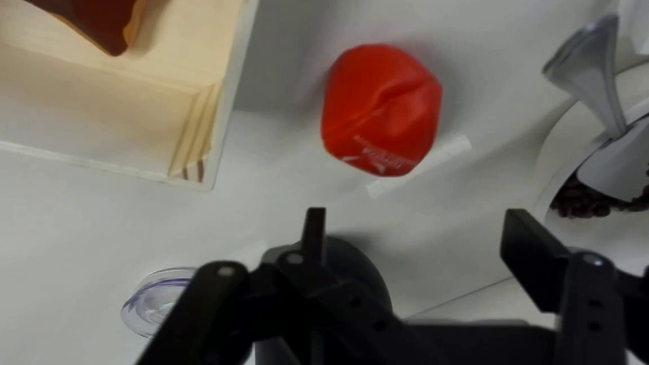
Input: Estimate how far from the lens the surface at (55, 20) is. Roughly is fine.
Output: 0.18m
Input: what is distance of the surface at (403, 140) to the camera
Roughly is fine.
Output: 0.17m
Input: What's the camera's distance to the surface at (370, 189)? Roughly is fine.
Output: 0.26m
